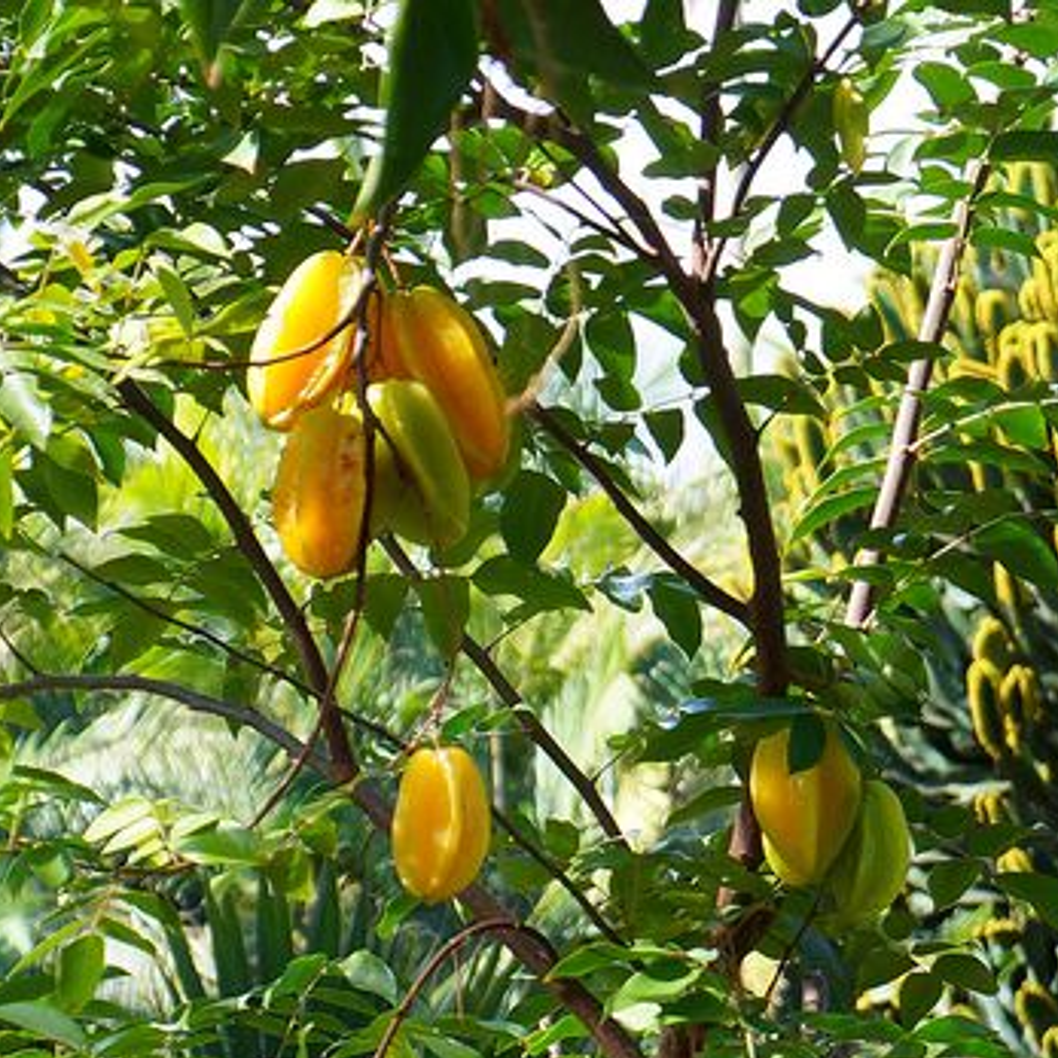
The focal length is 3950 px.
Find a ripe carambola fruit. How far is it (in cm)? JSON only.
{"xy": [449, 370], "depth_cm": 210.7}
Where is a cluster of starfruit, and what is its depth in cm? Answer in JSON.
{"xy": [373, 413], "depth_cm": 207.3}
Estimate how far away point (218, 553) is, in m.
2.60
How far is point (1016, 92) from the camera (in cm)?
257.2
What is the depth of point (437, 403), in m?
2.09
